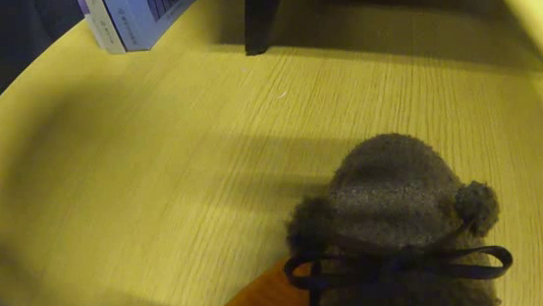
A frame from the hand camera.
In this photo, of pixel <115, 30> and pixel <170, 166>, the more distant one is pixel <115, 30>.
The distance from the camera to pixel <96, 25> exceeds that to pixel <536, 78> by 5.3 in.
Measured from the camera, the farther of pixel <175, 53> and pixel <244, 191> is pixel <175, 53>.
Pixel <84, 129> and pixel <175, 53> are 5.7 in apart.
